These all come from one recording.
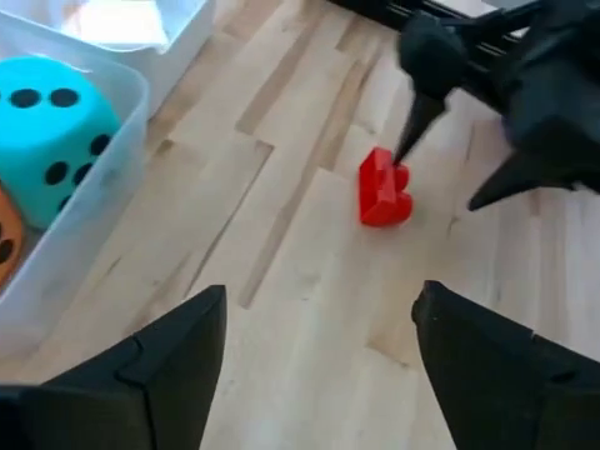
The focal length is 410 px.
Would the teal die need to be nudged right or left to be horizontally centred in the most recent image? right
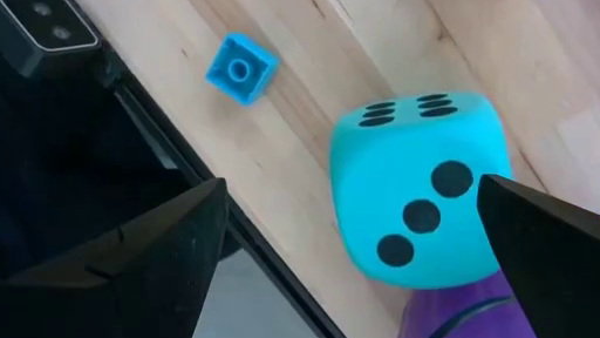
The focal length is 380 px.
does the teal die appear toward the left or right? right
